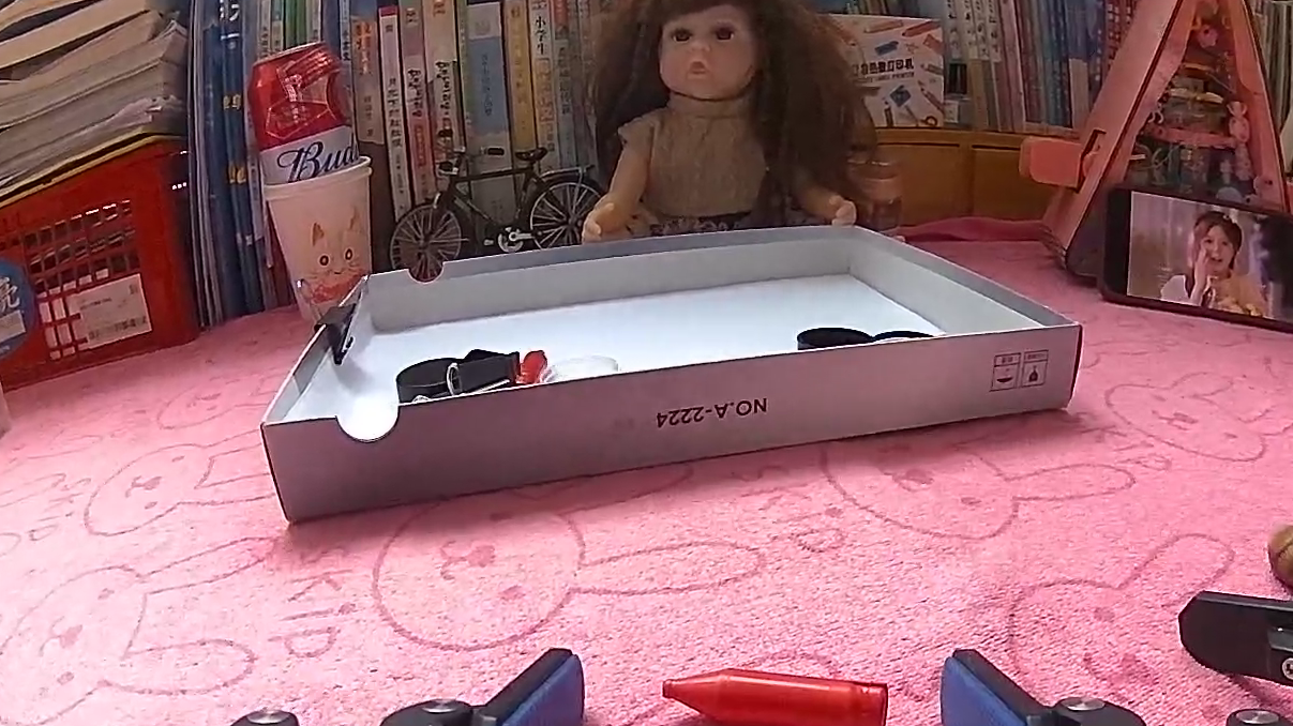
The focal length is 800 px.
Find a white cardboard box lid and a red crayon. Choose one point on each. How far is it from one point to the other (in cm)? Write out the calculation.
White cardboard box lid: at (688, 427), depth ≈ 26.0 cm
Red crayon: at (779, 706), depth ≈ 15.5 cm
Difference in the image plane ≈ 6.8 cm
Depth difference = 26.0 - 15.5 = 10.5 cm
Total distance = sqrt(difference in the image plane^2 + depth difference^2) = sqrt(6.8^2 + 10.5^2) = 12.5 cm
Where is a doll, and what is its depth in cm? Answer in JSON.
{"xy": [715, 111], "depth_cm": 48.5}
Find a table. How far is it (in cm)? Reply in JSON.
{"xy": [881, 550], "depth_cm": 21.9}
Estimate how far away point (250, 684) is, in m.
0.163
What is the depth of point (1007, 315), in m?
0.344
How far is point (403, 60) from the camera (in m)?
0.487
